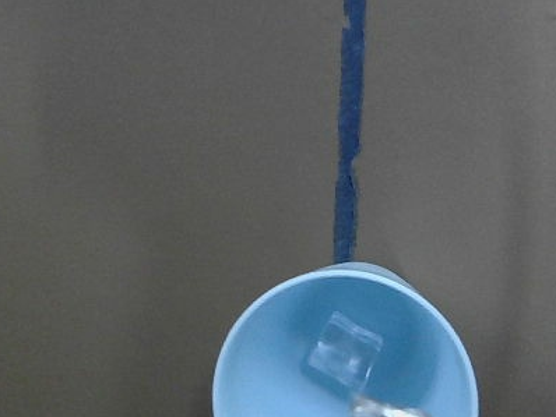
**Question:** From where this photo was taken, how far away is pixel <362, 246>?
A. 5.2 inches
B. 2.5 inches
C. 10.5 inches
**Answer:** C.

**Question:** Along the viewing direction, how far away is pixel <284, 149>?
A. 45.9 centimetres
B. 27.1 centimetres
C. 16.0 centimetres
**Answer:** B.

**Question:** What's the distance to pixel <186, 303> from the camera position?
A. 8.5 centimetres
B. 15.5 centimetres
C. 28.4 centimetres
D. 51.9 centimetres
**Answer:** C.

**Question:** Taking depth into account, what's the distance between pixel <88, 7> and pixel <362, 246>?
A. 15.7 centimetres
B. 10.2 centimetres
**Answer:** A.

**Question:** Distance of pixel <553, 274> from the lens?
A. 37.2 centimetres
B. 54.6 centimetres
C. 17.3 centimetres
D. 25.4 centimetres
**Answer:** D.

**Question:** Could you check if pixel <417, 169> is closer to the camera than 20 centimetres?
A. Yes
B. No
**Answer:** B.

